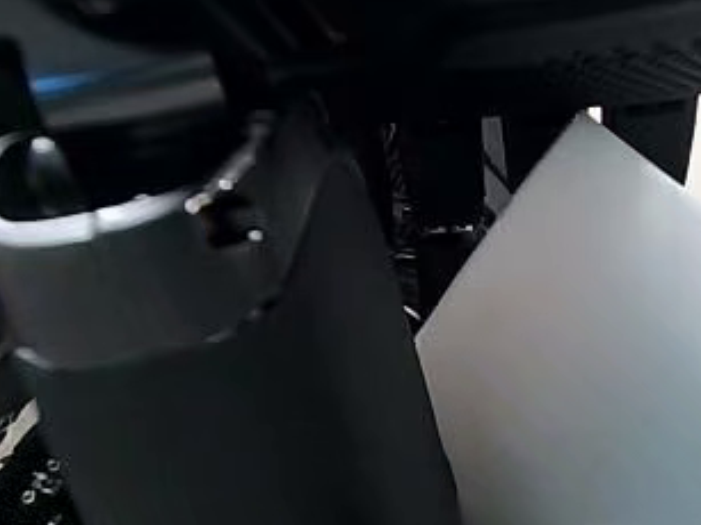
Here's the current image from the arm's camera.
1. Depth to pixel column 160, row 512, please. In m, please.
0.063 m
2. Which one is more distant from the lens: pixel column 39, row 400 or pixel column 613, row 275?
Pixel column 613, row 275
3. Give the depth of pixel column 359, row 398 relative to the camera. In m, please.
0.065 m
4. Less than 0.023 m between the lens and pixel column 156, row 254?
No
5. How far away does pixel column 585, row 256 sit from the point where this was shot? In m, please.
0.092 m
6. So how far away from us is pixel column 53, row 304 in this picture? In m, please.
0.057 m
7. Pixel column 585, row 256 to pixel column 359, row 398, how far? In m, please.
0.044 m
